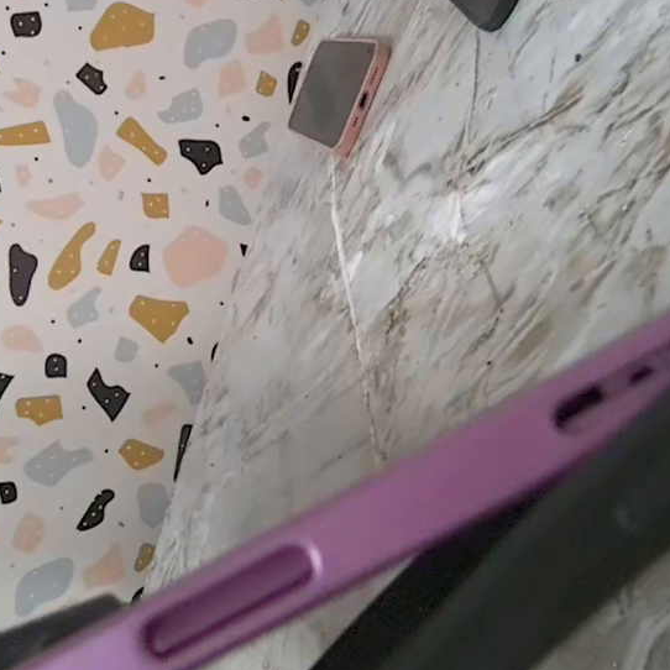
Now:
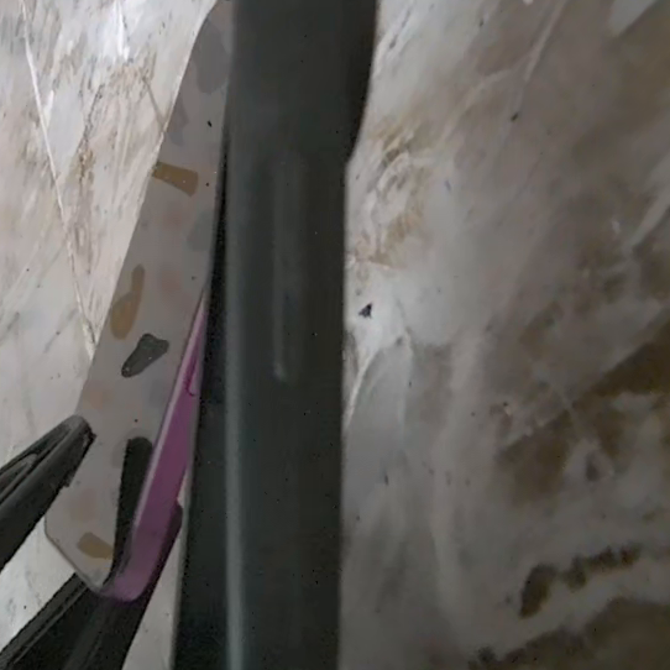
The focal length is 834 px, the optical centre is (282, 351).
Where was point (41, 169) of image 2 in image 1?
[337, 314]
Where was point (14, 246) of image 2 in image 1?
[291, 373]
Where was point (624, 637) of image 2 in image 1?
out of view
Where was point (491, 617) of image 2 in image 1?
out of view
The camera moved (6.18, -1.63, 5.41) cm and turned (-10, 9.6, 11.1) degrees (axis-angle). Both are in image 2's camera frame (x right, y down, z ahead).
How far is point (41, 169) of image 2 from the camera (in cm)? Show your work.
In image 1: (337, 314)
Lens distortion: small, but non-square pixels can throw off triangulation
Depth by eye ≈ 42.8 cm
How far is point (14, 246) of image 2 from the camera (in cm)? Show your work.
In image 1: (291, 373)
Lens distortion: small, but non-square pixels can throw off triangulation
Depth by eye ≈ 47.4 cm
